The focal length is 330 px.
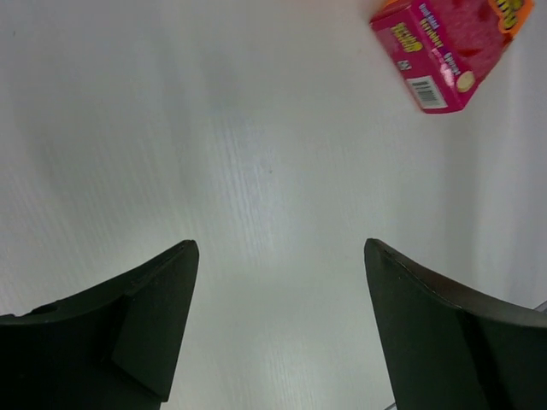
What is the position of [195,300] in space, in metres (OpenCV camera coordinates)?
(-0.064, 0.073, 0.257)

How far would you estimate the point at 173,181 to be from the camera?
23.3 cm

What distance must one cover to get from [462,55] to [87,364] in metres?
0.323

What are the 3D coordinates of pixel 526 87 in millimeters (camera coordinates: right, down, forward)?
(297, -141, 394)

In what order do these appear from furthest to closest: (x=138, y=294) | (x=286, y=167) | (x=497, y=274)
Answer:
(x=497, y=274), (x=286, y=167), (x=138, y=294)

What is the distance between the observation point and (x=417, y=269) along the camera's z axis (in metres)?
0.105

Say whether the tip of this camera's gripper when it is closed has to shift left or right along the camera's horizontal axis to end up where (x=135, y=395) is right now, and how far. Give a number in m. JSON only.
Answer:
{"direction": "left", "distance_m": 0.039}

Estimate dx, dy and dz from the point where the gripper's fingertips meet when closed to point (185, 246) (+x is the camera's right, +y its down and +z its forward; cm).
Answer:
(-3.9, -0.3, -1.4)

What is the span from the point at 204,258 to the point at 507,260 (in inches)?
16.28

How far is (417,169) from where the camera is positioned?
0.337 meters

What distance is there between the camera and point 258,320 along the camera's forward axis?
286 mm

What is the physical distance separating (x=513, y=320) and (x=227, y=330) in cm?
24.4

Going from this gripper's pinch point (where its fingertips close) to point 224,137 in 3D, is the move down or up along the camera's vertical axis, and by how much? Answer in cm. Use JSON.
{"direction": "up", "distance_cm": 6.9}

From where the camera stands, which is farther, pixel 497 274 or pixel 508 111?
pixel 497 274

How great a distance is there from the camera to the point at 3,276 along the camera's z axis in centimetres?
19.9

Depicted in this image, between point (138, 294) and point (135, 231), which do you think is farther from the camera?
point (135, 231)

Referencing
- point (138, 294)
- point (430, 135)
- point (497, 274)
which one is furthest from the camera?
point (497, 274)

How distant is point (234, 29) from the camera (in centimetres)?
23.3

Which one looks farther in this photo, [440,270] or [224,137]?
[440,270]

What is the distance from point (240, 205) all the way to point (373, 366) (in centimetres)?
24.7

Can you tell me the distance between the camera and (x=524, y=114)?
401mm

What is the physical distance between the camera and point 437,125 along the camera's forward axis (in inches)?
13.32

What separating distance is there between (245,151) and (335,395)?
0.889 feet

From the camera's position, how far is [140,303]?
91mm

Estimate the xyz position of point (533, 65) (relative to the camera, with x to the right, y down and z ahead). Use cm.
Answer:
(30.3, -16.6, 39.2)

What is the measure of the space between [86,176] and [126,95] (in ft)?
0.187

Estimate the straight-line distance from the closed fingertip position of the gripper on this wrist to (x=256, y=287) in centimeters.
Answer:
14.1
